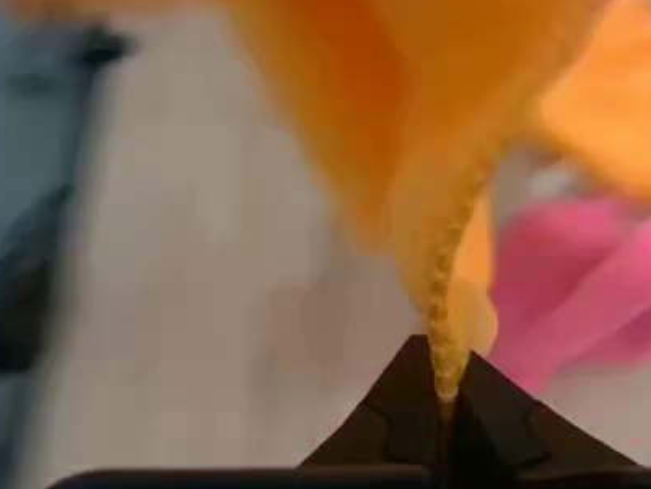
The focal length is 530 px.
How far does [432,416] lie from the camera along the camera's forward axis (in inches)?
2.72

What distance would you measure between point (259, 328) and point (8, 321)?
162 millimetres

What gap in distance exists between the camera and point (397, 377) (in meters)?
0.082

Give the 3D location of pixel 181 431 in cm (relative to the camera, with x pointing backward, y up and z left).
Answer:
(-35.4, -12.2, 9.3)

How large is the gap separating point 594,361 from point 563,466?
0.311m

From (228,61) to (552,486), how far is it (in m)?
0.490

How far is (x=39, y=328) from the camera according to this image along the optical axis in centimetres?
39.7

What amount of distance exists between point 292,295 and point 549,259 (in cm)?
17.9

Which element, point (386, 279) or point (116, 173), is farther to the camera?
point (116, 173)

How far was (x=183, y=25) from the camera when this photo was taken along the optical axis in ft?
1.697

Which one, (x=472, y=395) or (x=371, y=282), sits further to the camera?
(x=371, y=282)

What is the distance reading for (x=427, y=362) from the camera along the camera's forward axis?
0.088 m

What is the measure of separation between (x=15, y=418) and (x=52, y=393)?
0.089ft

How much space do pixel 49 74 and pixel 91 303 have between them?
242 millimetres

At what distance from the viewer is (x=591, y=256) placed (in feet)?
1.059

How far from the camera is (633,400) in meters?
0.308

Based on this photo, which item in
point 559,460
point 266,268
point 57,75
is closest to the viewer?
point 559,460

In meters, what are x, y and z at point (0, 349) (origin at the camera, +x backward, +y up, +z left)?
(-0.399, -0.075, 0.227)

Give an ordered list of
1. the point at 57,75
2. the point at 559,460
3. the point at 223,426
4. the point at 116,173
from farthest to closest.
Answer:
the point at 57,75
the point at 116,173
the point at 223,426
the point at 559,460

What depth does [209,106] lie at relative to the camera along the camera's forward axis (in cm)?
46.9

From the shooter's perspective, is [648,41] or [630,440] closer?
[630,440]

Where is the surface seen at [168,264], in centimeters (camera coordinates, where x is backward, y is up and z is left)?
(-41.0, -1.6, 11.5)

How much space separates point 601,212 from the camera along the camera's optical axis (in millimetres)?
355
